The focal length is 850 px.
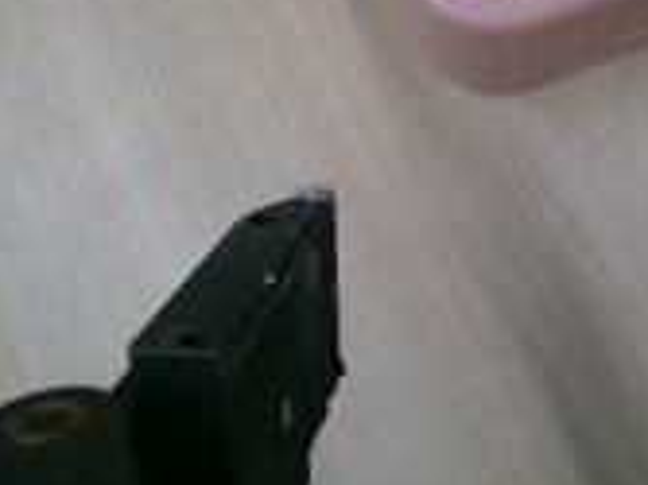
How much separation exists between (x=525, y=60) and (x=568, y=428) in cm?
7.3

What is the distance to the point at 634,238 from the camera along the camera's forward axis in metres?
0.17

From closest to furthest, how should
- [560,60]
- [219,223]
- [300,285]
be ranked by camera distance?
[300,285] → [560,60] → [219,223]

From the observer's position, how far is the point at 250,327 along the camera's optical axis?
7.5 cm

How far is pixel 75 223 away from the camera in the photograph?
191 mm

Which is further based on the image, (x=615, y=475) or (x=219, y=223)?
(x=219, y=223)

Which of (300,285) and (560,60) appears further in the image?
(560,60)

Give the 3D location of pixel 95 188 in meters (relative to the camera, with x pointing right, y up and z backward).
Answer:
(-0.047, 0.012, -0.191)

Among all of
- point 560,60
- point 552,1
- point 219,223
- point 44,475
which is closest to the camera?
point 44,475

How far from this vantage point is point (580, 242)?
167mm

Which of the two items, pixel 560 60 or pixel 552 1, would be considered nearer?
pixel 552 1

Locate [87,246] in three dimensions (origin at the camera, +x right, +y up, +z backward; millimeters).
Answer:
(-48, 0, -189)

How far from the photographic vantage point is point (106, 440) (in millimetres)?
68

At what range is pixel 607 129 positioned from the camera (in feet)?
0.55

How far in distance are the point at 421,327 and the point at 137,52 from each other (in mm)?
86

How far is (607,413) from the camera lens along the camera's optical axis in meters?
0.16

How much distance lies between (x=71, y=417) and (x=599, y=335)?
0.391 ft

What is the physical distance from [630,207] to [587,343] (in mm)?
29

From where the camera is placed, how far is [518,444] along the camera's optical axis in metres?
0.17

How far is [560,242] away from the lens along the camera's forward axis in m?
0.17

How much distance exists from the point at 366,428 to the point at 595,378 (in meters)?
0.05

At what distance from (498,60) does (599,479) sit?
0.277 ft

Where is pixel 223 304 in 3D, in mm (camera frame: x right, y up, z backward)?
(-8, -5, -78)
